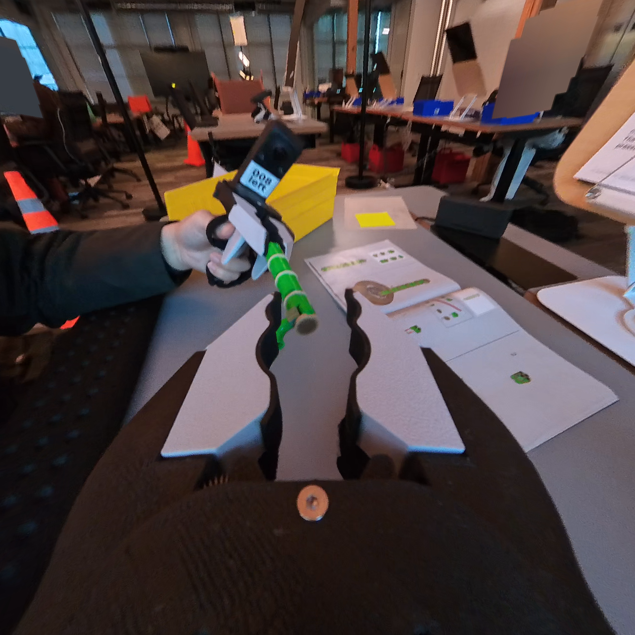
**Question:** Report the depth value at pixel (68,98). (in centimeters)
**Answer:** Close to 232.7 centimeters.

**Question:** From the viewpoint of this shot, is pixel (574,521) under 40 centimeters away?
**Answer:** Yes

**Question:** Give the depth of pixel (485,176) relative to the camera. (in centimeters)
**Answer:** Somewhere near 302.2 centimeters.

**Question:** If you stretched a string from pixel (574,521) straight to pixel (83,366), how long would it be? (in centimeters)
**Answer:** Just about 44.6 centimeters.

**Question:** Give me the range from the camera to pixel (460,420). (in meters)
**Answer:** It's about 0.069 meters away.

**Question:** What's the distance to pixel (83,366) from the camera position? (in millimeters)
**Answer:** Close to 283 millimeters.

